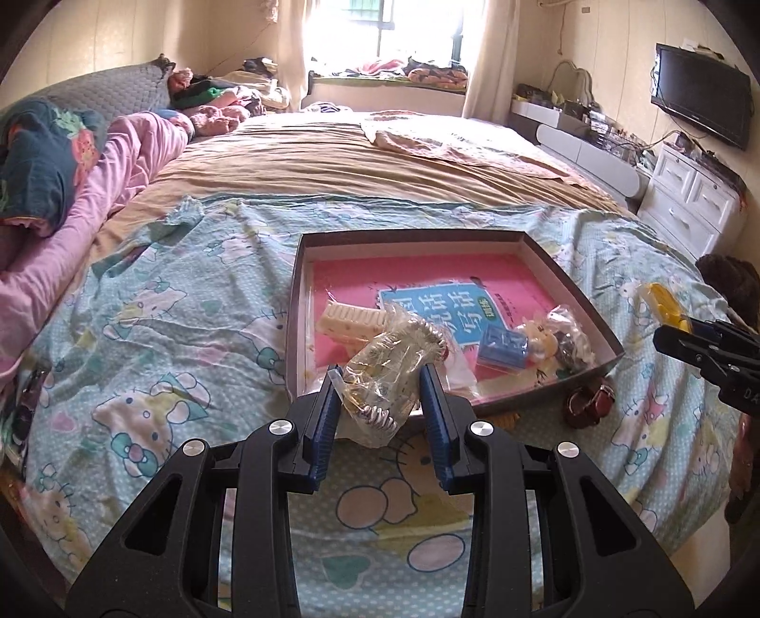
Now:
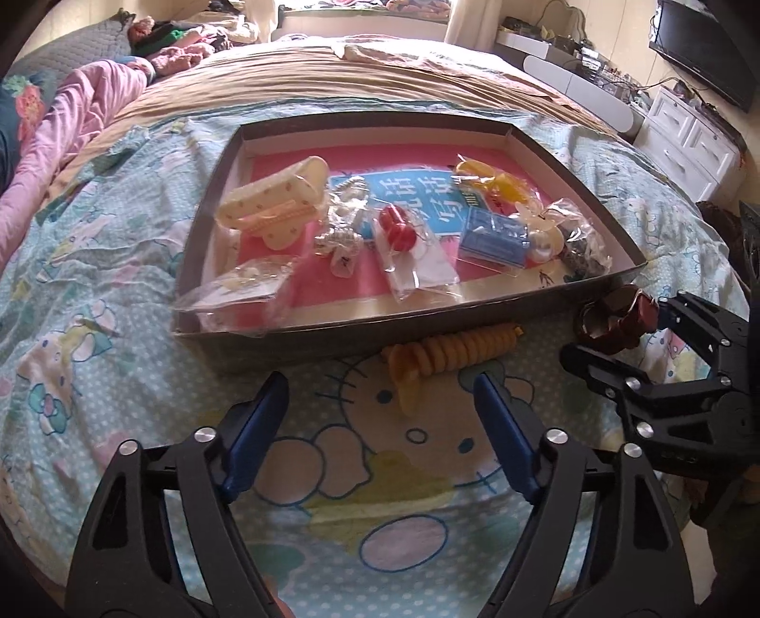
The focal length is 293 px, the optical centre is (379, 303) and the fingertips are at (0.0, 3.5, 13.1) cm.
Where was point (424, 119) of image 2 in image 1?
[453, 234]
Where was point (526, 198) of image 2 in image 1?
[532, 305]
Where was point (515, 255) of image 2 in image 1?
[517, 362]
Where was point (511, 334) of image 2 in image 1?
[511, 419]
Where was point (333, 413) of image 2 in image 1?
[393, 471]
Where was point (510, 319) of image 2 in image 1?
[511, 408]
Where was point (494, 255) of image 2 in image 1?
[503, 361]
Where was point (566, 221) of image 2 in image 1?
[561, 327]
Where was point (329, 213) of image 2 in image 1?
[389, 335]
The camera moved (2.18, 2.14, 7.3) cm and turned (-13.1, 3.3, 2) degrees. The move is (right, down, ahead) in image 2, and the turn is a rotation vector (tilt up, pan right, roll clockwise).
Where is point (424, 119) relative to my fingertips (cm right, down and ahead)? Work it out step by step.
Match in image 1: (453, 234)
Lens distortion: too large to triangulate
Depth by eye ≈ 25.5 cm
Right of the camera ≈ 4.6 cm
Down from the camera ≈ -18.8 cm
From the fingertips = (right, down, depth) − fingertips = (4.6, -18.8, 25.5) − (0.0, 3.5, 13.1) = (4.6, -22.3, 12.4) cm
Would the fingertips close on that exact spot? no
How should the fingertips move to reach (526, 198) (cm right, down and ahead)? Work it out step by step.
Match in image 1: (532, 305)
Lens distortion: too large to triangulate
Depth by eye ≈ 20.6 cm
Right of the camera ≈ 11.9 cm
Down from the camera ≈ -8.5 cm
From the fingertips = (right, down, depth) − fingertips = (11.9, -8.5, 20.6) − (0.0, 3.5, 13.1) = (11.9, -12.0, 7.5) cm
Would the fingertips close on that exact spot? no
